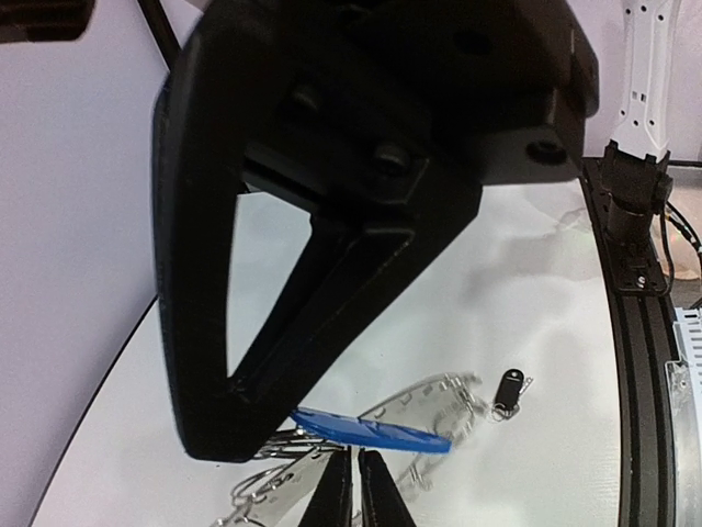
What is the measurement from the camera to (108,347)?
0.56 meters

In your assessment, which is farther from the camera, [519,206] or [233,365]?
[519,206]

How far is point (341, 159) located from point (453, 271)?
0.43m

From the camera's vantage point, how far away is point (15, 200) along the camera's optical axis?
40.5 cm

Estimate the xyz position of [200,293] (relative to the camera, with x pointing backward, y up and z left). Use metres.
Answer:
(-0.058, -0.005, 0.023)

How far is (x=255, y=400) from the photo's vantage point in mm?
70

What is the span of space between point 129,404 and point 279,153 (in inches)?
21.72

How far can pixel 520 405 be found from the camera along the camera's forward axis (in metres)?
0.32

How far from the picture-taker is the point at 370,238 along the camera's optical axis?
0.266 feet

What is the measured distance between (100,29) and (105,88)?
11.8 cm

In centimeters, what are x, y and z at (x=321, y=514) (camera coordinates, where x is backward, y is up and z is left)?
(-6.2, -4.8, 0.4)

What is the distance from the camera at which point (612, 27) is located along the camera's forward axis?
0.39m

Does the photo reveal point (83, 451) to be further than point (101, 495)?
Yes

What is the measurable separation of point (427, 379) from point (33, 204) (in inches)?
23.56

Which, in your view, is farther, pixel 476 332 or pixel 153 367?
pixel 153 367

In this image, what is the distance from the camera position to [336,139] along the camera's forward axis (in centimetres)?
6.7

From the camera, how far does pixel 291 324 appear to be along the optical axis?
3.10 inches
